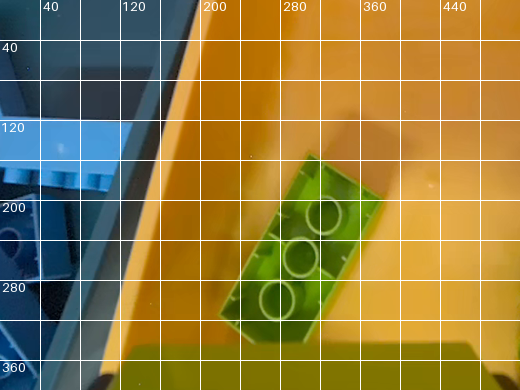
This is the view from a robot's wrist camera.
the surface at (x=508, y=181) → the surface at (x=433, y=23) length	65 mm.
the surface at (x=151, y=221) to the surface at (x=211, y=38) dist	56 mm.
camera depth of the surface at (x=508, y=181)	190 mm.
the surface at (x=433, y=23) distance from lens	201 mm.
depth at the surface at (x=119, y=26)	240 mm.
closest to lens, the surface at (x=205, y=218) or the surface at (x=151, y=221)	The surface at (x=151, y=221).
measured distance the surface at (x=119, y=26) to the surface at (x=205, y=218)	109 mm.
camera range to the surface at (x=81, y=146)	203 mm.
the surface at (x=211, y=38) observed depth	163 mm.
